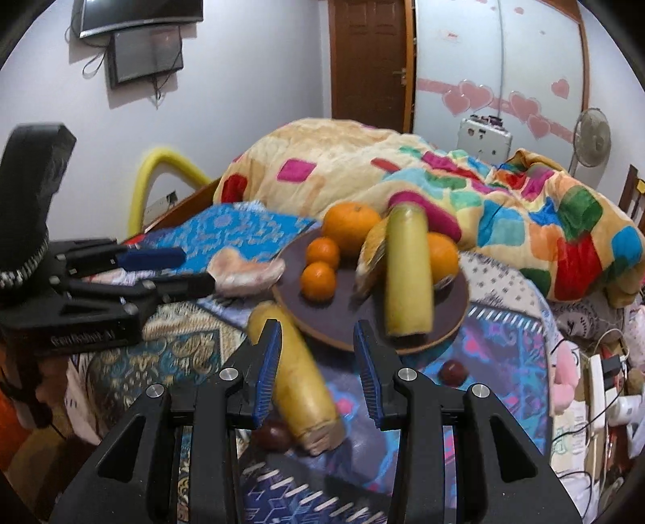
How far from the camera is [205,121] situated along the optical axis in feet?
3.923

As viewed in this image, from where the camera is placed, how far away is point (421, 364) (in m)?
0.175

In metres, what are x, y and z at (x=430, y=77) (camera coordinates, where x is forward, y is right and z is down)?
(1.320, 0.872, -1.435)

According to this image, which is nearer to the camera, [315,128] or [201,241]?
[201,241]

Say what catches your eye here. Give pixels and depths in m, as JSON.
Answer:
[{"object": "long yellow fruit", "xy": [300, 377], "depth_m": 0.138}, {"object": "small dark red fruit", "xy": [453, 372], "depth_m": 0.156}]

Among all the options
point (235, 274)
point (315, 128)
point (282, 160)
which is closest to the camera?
point (235, 274)

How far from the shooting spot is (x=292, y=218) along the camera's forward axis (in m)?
0.363

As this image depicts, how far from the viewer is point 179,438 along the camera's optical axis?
6.1 cm

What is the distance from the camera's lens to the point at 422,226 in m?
0.191

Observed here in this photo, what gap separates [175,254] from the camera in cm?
17.7

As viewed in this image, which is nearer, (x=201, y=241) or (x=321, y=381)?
(x=321, y=381)

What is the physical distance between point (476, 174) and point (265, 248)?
841mm

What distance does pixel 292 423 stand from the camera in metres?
0.122

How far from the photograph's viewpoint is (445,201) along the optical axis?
46.8 cm

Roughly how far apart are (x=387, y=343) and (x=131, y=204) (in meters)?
1.297

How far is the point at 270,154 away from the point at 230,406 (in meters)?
0.724

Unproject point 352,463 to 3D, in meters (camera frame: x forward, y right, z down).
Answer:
(0.120, 0.024, 0.123)

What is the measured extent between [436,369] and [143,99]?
143.4 centimetres
